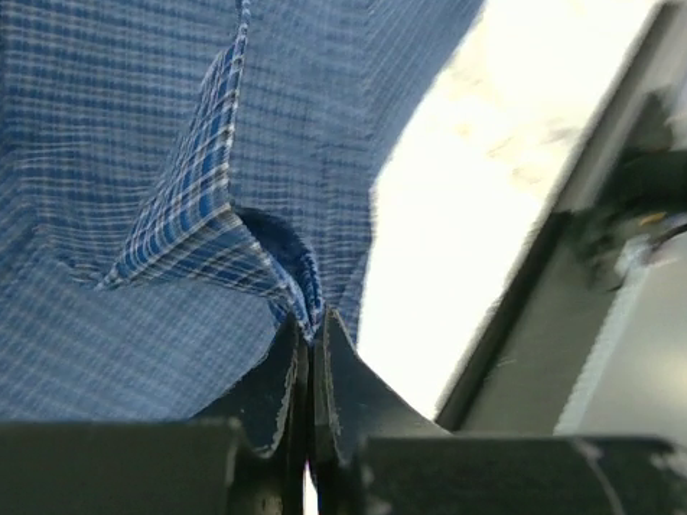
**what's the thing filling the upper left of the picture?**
it's a blue cloth with a thin white checked pattern.

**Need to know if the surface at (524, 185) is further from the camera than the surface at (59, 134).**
yes

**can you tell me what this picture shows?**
a dark gripper is pinching a blue checked cloth over a white surface, with some blurry dark and grey things off to the right.

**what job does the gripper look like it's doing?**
picking up or folding a cloth

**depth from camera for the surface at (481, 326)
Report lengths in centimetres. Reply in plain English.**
Close to 42.9 cm.

